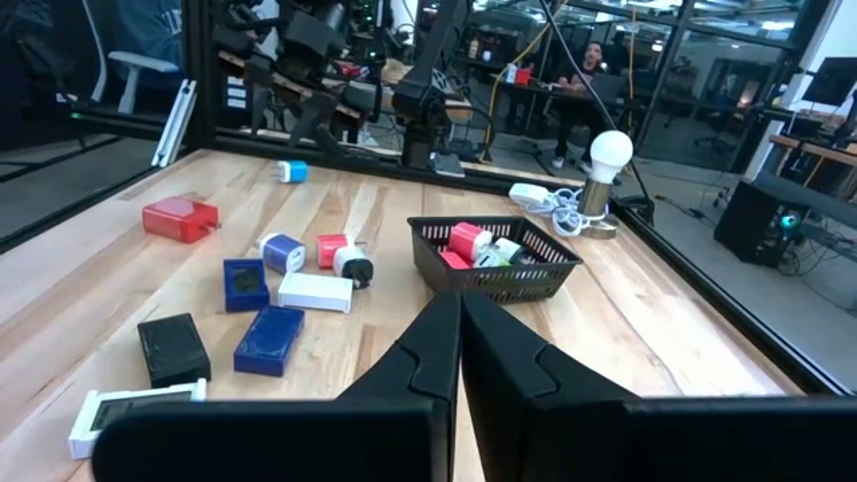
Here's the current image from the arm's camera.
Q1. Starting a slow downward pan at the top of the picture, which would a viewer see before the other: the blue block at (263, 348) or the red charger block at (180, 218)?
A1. the red charger block

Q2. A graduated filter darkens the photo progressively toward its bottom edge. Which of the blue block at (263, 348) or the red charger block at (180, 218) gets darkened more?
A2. the blue block

